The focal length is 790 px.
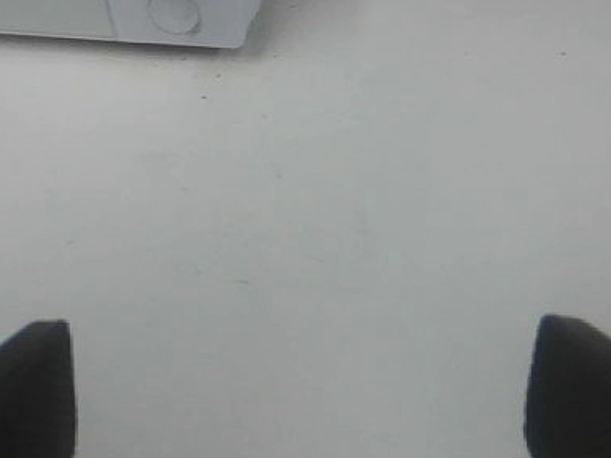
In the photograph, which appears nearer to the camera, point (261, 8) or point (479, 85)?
point (479, 85)

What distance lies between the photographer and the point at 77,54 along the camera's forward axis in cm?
57.6

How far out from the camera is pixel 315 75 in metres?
0.553

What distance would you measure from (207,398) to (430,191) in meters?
0.182

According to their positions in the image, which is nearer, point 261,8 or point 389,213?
point 389,213

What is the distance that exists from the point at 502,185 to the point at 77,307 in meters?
0.259

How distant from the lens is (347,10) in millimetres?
597

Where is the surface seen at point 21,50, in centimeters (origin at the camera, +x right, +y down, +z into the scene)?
(-21.1, -13.3, 58.2)

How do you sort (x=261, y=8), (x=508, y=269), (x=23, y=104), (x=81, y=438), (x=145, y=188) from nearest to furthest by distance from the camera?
(x=81, y=438)
(x=508, y=269)
(x=145, y=188)
(x=23, y=104)
(x=261, y=8)

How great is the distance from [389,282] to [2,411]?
0.360m

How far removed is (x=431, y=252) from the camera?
17.95 inches

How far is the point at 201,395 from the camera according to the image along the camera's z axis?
0.408 meters

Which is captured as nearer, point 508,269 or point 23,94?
point 508,269

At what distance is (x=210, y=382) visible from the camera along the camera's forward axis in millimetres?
412

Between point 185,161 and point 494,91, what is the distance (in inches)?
8.40

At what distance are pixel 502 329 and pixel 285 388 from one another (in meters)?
0.117

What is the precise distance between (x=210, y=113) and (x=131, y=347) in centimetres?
17.9

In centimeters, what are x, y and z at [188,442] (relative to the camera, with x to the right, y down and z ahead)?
(-5.7, 10.3, 39.4)

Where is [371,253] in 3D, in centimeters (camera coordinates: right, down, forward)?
(3.8, 1.4, 45.7)

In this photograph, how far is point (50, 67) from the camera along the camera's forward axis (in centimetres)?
56.9

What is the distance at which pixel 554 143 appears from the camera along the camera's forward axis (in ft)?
1.657

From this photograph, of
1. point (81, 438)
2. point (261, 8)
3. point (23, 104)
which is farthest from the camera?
point (261, 8)

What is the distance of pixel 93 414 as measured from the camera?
0.406m
